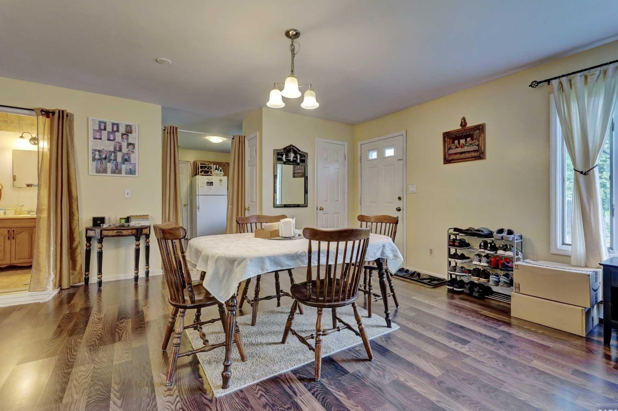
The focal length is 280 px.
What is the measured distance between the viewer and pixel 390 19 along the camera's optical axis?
217cm

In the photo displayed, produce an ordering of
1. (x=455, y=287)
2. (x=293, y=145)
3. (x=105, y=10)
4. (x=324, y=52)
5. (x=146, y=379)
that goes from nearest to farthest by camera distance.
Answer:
1. (x=146, y=379)
2. (x=105, y=10)
3. (x=324, y=52)
4. (x=455, y=287)
5. (x=293, y=145)

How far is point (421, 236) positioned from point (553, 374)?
96.3 inches

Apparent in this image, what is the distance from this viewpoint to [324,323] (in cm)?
241

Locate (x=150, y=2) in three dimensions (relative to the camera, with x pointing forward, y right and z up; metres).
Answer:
(2.01, -1.10, 1.41)

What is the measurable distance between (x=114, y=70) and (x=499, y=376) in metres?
4.21

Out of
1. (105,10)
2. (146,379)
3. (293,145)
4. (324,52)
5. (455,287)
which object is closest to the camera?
(146,379)

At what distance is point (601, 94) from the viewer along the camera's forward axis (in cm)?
240

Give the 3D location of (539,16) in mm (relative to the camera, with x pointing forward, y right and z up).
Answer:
(2102, 1727, 1412)

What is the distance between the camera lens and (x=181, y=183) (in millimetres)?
7201

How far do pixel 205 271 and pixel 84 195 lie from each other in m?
2.89

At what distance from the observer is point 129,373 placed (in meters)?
1.74

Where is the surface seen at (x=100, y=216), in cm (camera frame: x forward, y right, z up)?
(373, -268, -15)

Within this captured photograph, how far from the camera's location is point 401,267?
431cm

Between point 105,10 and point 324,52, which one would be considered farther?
point 324,52

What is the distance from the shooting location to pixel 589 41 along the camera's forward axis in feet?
7.94

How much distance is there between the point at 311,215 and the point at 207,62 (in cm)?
266

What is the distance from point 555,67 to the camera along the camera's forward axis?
2.73 meters

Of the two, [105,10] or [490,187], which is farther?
[490,187]

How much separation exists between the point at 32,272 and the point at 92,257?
0.57 metres

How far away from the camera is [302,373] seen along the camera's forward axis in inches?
68.9

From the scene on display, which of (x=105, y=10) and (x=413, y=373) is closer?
(x=413, y=373)

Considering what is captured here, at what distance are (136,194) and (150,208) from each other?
0.87ft
